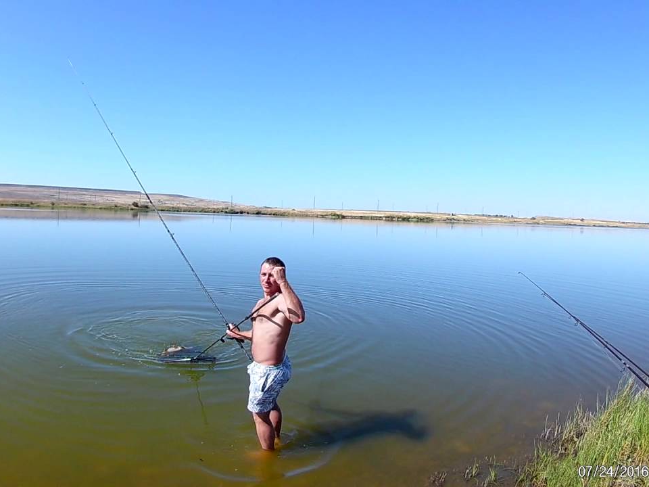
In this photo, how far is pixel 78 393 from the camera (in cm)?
707

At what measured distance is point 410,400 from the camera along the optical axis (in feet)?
26.3

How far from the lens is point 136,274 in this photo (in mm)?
17549

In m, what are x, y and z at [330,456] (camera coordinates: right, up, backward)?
(0.06, -2.59, -5.96)

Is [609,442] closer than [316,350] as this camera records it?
Yes

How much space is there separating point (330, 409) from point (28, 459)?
3.98 m

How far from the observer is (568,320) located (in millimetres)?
14662

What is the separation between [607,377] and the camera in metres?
10.0

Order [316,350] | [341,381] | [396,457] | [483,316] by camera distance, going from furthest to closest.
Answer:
[483,316] > [316,350] > [341,381] > [396,457]

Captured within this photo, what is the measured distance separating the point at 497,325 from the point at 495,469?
780 centimetres

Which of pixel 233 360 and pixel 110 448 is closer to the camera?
pixel 110 448

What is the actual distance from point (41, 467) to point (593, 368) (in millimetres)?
10047

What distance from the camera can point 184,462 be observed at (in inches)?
219

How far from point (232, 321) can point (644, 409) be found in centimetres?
879

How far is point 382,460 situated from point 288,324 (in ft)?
6.74

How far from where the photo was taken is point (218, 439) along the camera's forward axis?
6.15m

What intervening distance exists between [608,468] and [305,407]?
3844 mm

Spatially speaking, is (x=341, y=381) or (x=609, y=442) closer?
(x=609, y=442)

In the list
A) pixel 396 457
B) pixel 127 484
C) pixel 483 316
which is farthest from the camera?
pixel 483 316

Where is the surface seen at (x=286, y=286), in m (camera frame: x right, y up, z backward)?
(-0.42, -0.47, -5.36)

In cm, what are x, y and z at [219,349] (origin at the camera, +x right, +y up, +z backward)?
(-210, -211, -967)

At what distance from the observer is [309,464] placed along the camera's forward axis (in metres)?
5.75

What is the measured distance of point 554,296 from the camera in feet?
61.8
